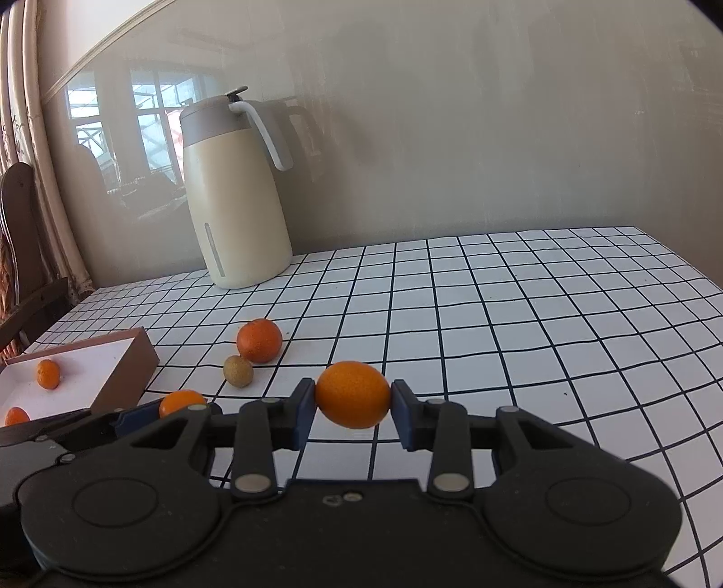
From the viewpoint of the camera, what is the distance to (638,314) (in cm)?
24.0

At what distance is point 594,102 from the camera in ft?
1.159

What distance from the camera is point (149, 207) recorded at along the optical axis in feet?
1.874

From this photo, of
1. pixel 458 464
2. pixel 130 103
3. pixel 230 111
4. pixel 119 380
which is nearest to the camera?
pixel 458 464

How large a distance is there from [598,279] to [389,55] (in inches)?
16.19

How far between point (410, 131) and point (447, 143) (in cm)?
5.7

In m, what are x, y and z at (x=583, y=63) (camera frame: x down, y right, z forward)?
(-0.379, 0.355, 0.326)

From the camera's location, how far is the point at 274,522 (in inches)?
1.84

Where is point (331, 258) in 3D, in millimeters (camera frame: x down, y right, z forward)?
(-72, -33, 495)

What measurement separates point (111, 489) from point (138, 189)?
2.299 ft

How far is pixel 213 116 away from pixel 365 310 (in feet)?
1.035

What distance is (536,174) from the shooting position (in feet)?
1.434

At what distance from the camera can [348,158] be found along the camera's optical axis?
18.93 inches

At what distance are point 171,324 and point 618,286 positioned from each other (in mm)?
553

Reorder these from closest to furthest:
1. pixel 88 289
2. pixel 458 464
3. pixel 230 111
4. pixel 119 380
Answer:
1. pixel 458 464
2. pixel 119 380
3. pixel 230 111
4. pixel 88 289

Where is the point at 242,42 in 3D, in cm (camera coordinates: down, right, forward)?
(-43.0, -18.1, 40.0)

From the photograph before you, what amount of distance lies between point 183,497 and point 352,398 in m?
0.078

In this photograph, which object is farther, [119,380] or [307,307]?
[307,307]

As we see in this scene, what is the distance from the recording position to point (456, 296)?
0.339 meters

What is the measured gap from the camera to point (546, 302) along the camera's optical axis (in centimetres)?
29.5

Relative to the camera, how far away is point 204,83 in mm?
441

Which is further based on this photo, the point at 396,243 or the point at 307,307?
the point at 396,243

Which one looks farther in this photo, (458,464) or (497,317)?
(497,317)
